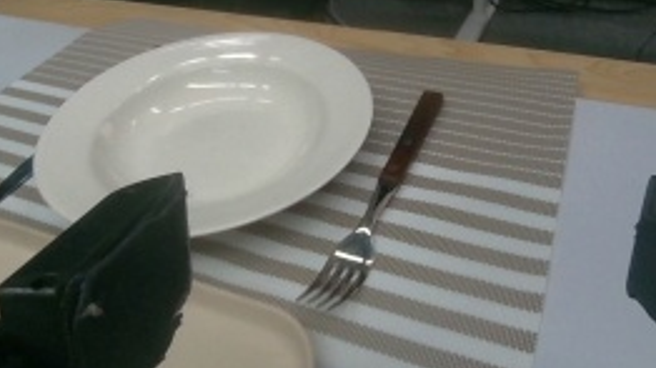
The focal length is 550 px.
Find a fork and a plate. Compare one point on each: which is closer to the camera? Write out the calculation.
Fork: at (346, 269), depth ≈ 29.3 cm
Plate: at (239, 108), depth ≈ 39.7 cm
Compare the depths: 29.3 < 39.7
Closer to the camera: fork
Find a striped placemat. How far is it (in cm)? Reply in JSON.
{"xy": [431, 334], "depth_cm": 26.1}
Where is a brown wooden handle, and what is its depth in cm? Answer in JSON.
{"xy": [409, 143], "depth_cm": 35.6}
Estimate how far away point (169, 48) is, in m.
0.417
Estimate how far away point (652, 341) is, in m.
0.250
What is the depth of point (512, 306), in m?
0.269
